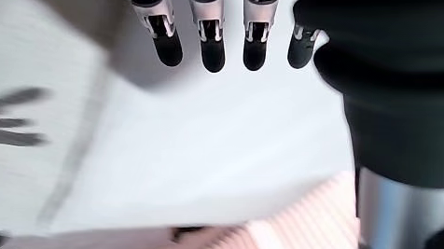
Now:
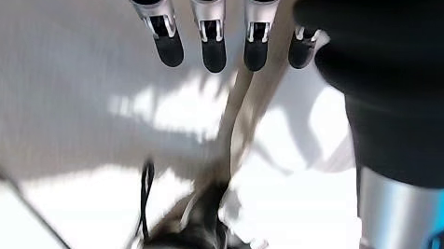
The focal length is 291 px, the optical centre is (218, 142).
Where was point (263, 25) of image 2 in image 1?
on the gripper
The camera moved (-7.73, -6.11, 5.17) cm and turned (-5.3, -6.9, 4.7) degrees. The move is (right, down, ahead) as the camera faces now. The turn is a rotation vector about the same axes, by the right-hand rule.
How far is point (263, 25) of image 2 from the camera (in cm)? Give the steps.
Match in image 1: it moves with the camera, so can't triangulate
Estimated depth ≈ 16.0 cm
